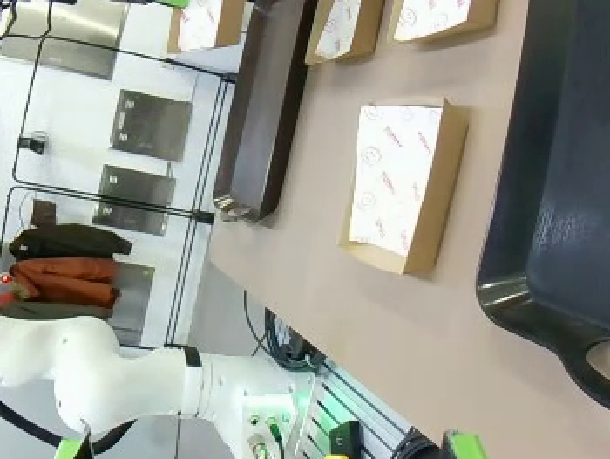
The range from the camera to the spot at (107, 330) is 97.5cm.
The spot at (473, 54) has a depth from the camera of 50.7cm.
The camera sees the spot at (281, 384) at a depth of 101.1cm.
The camera is separated from the spot at (89, 402) by 87.0cm.
The distance between the camera and the spot at (535, 32) comes out to 39.7cm.
Taking depth into account, the spot at (473, 54) and the spot at (107, 330) are 72.5cm apart.
